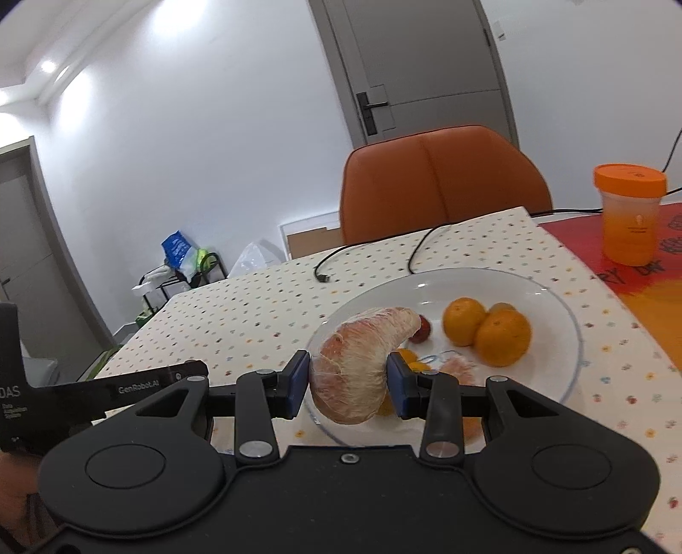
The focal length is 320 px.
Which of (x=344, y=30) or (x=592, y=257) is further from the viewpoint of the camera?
(x=344, y=30)

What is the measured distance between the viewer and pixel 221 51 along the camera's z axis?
1.357 metres

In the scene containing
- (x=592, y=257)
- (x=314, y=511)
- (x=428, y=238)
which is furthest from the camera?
(x=428, y=238)

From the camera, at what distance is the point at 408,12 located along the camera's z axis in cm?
119.0

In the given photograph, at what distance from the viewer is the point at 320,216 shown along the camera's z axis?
176.2 cm

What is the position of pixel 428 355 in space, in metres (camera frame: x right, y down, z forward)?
(0.065, 0.061, 0.256)

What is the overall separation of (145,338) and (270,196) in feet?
4.673

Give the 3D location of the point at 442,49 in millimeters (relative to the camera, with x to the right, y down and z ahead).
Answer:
(477, -1203, 1269)

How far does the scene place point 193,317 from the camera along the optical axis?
0.476 metres

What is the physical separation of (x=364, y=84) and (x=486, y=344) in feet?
5.235

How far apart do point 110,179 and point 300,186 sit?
149.4 cm

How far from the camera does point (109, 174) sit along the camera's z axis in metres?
1.735

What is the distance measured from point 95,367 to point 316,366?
2916mm

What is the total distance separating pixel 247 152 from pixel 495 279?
67.38 inches

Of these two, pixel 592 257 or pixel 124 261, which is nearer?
pixel 592 257

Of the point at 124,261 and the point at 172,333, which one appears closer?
the point at 172,333

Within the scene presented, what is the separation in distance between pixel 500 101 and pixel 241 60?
143.0 centimetres

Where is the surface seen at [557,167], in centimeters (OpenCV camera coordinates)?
(91.0, -50.6, 111.9)

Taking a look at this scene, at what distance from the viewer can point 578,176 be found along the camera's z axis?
969 mm

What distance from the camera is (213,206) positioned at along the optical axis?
1798mm

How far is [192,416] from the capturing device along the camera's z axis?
0.067 m

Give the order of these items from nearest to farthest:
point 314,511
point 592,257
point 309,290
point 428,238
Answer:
point 314,511
point 592,257
point 309,290
point 428,238

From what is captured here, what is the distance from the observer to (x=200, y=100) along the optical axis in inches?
59.10
